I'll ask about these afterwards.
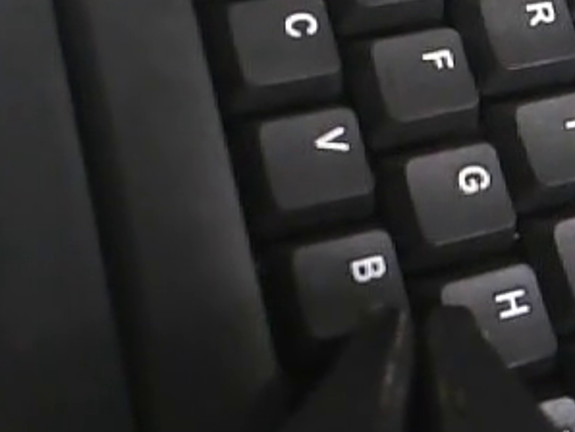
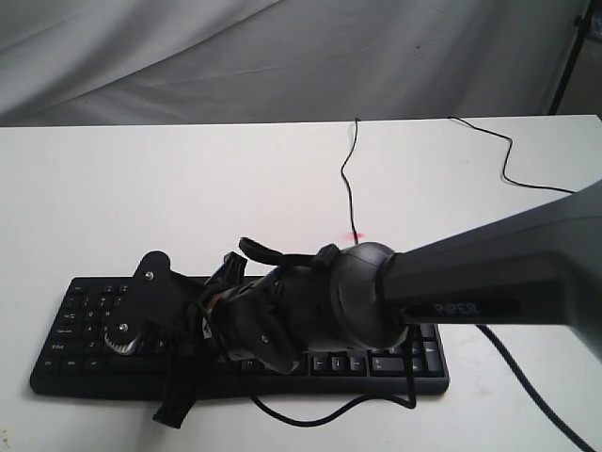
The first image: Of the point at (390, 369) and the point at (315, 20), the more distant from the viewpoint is the point at (315, 20).
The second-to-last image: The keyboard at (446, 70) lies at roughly 14.1 cm from the camera.
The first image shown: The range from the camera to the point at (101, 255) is 13.3 cm.
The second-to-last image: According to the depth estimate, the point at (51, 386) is 12.8 cm from the camera.
